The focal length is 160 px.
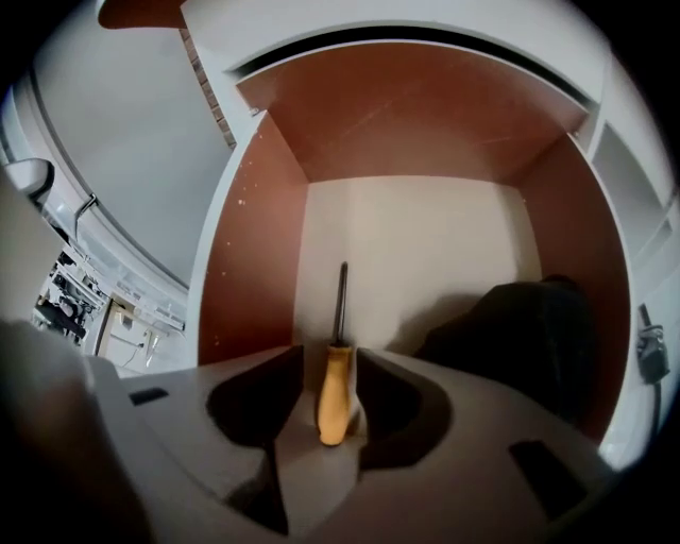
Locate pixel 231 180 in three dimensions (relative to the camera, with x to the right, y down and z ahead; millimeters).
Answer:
(-63, -56, 79)

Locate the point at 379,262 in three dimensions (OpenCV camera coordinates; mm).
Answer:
(44, -9, 152)

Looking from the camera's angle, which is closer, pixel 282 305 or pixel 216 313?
pixel 216 313

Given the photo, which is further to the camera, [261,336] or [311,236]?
[311,236]

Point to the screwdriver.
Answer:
(335, 398)

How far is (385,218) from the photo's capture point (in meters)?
0.158

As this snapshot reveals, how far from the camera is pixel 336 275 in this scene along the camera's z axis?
0.161 meters

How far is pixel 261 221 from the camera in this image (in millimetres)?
111

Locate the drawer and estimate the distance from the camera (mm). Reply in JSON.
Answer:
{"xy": [247, 267], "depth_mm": 99}

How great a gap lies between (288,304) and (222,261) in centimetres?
8.5

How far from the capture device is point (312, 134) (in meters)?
0.119

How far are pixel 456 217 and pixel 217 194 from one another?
0.206m

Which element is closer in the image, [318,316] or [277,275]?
[277,275]

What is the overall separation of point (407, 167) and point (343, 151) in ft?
0.231

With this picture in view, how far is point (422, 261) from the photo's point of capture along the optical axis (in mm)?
142

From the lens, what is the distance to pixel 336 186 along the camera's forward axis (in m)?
0.179

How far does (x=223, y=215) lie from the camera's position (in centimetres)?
7.7

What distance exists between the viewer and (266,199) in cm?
11.4

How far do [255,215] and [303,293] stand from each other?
0.092 meters
